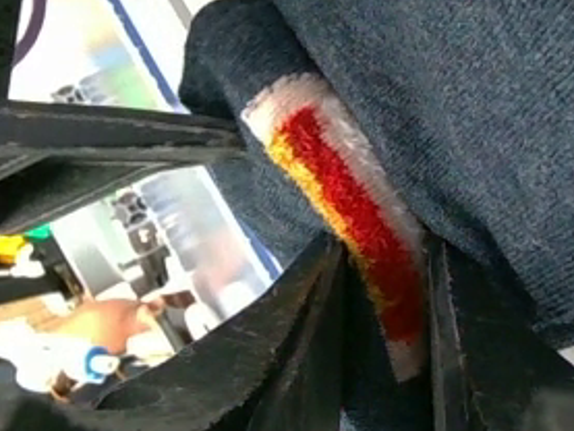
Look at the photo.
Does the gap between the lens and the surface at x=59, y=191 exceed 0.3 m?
no
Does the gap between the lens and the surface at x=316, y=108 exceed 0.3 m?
no
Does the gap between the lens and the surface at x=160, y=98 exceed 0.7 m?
no
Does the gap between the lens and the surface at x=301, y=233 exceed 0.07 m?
yes
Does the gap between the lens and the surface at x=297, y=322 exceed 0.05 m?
yes
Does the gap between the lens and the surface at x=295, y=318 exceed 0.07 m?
yes
